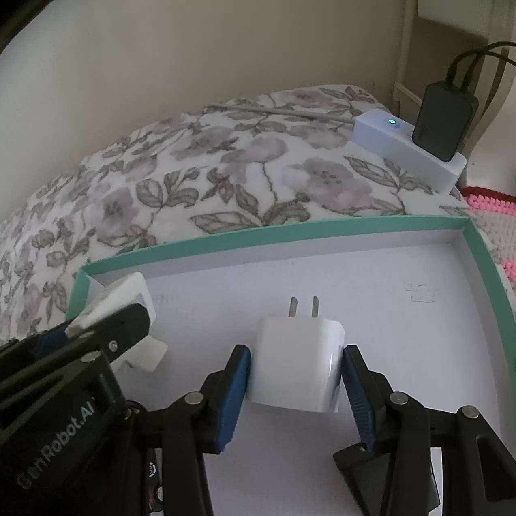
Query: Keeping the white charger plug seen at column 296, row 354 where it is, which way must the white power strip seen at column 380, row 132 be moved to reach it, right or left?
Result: Left.
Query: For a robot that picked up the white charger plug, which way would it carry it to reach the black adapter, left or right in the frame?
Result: Right.
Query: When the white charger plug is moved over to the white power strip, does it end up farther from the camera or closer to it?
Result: Farther.
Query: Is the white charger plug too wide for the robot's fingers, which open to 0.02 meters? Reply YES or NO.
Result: YES.
